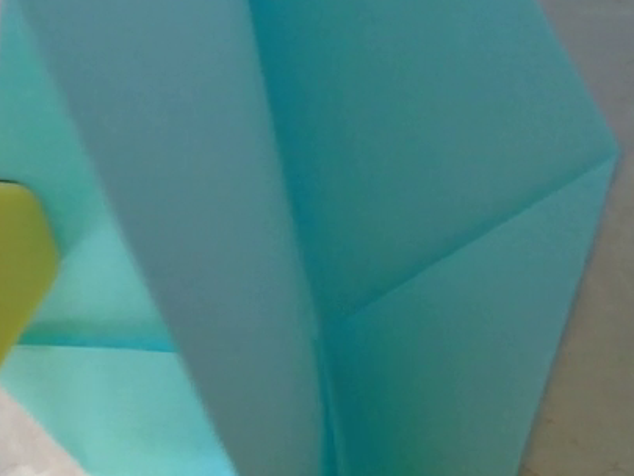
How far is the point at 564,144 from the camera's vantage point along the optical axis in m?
0.072

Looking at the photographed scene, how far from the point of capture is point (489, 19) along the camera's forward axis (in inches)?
2.91

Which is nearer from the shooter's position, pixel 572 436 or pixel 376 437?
pixel 572 436

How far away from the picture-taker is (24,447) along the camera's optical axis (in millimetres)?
224

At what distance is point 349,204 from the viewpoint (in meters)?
0.093

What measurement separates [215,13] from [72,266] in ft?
0.155

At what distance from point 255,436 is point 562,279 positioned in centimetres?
4.6

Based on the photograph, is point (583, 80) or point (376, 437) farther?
point (376, 437)

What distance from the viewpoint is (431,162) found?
0.083 m

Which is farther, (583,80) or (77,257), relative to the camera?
(77,257)

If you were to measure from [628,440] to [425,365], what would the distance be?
27 millimetres

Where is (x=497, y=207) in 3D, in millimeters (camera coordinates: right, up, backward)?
(22, 4, -79)

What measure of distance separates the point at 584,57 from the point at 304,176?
0.139 feet

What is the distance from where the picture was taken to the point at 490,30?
0.074m

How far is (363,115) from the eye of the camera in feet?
0.288

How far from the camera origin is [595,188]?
7.1 centimetres

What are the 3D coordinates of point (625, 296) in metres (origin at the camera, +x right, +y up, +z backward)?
(0.035, -0.007, -0.072)

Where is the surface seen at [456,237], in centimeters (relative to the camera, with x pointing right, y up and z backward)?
(1.8, 0.0, -8.4)

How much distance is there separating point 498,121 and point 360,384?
4.7cm

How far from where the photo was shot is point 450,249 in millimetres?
85
